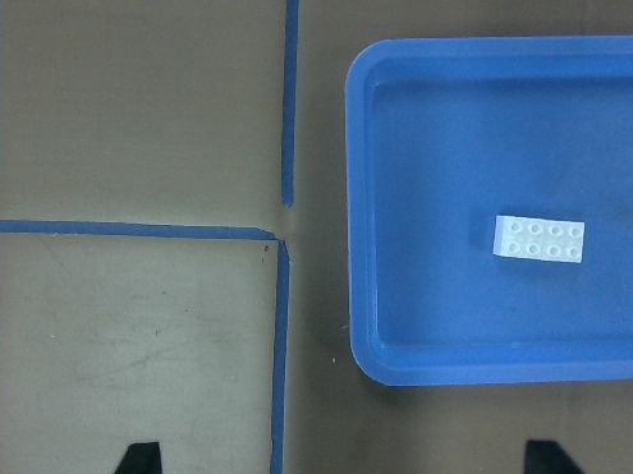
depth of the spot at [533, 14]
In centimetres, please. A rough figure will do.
It's roughly 48 cm from the lens.

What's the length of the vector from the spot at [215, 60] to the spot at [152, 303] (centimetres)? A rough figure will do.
That's roughly 20 cm.

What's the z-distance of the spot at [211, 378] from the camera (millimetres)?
I'd estimate 488 mm.

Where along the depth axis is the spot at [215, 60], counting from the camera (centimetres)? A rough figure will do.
47 cm or so.

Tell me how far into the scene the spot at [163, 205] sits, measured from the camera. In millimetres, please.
Close to 479 mm.

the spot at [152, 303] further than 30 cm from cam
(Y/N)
Y.

